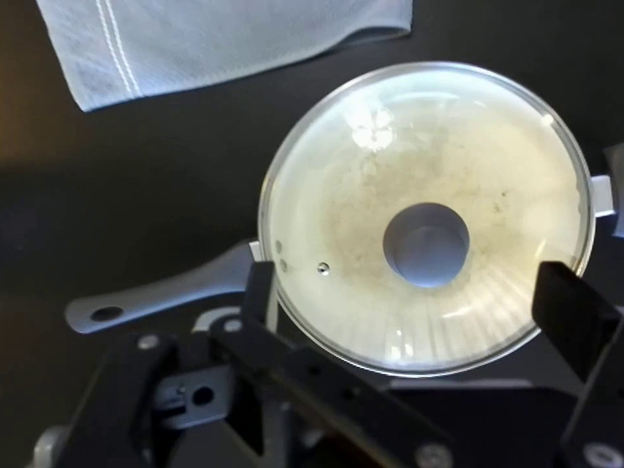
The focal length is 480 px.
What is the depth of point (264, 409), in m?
0.098
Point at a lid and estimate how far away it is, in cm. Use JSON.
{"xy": [415, 264], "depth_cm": 36.1}
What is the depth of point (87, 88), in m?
0.471
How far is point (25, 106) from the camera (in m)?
0.484
